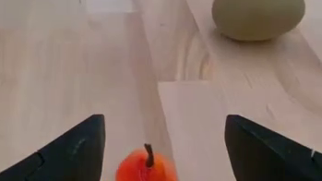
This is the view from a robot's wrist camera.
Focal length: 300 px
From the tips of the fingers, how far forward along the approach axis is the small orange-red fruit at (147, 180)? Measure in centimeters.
2.1 cm
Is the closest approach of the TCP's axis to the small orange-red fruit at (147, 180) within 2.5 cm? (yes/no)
No
